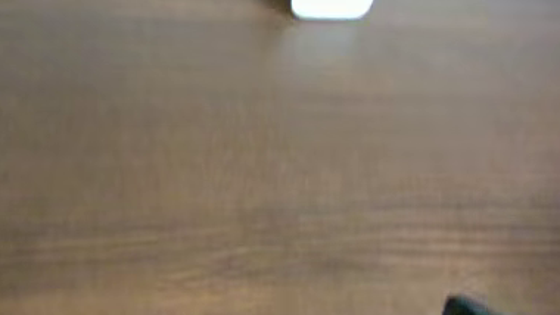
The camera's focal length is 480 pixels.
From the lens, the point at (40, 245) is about 26 cm away.
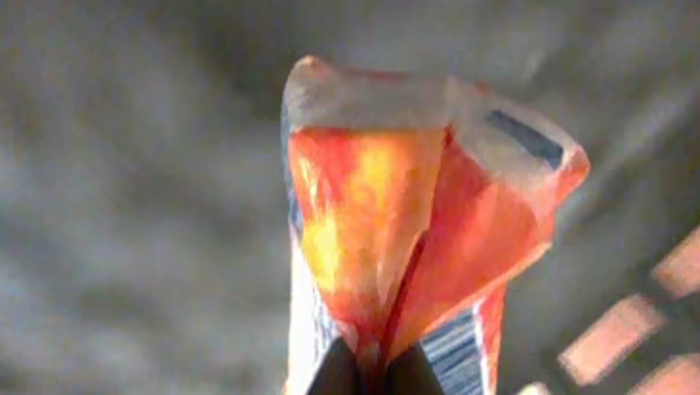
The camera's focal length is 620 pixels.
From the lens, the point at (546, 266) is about 18 cm away.
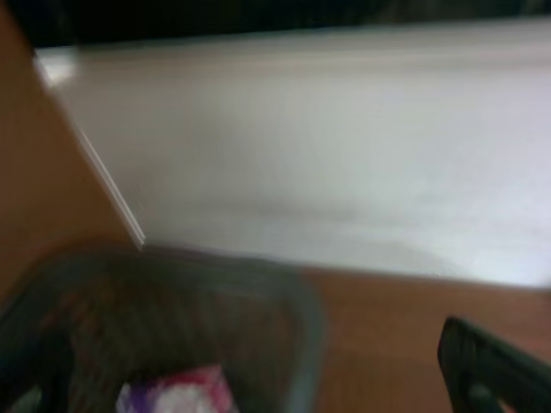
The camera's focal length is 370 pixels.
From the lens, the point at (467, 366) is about 8 cm away.
